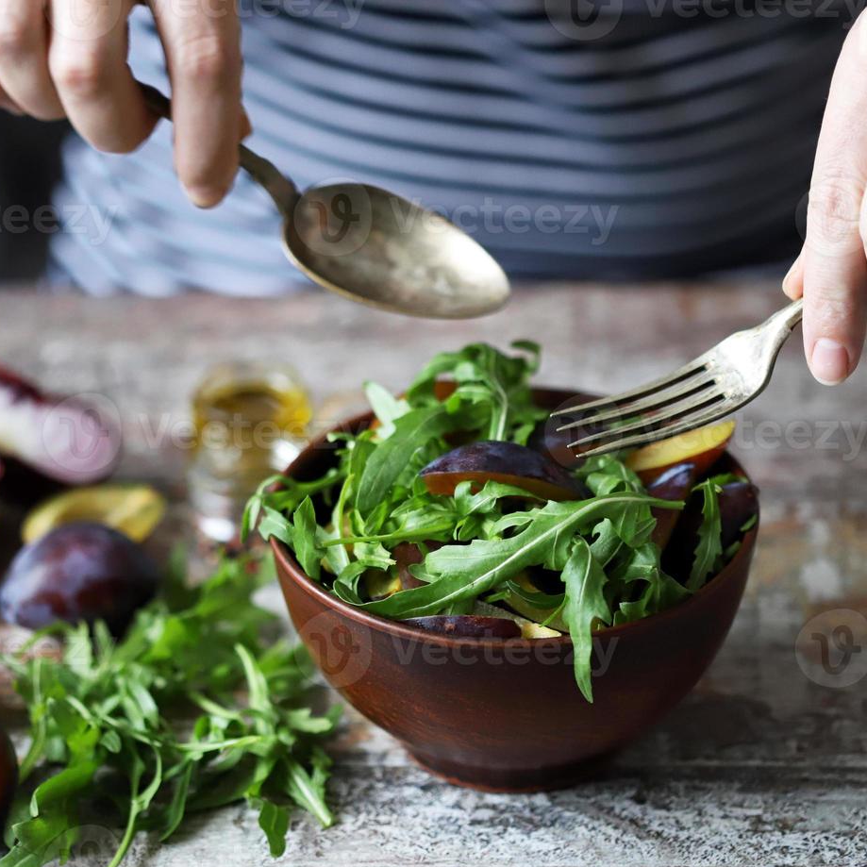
less depth (the brown ceramic bowl @ [505, 676] vs the spoon bowl @ [391, 253]):
The brown ceramic bowl.
relative depth the point at [775, 600] wrt the metal fork @ [686, 391]:
0.089 meters.
camera depth of the glass jar of oil @ [241, 439]:
0.668 meters.
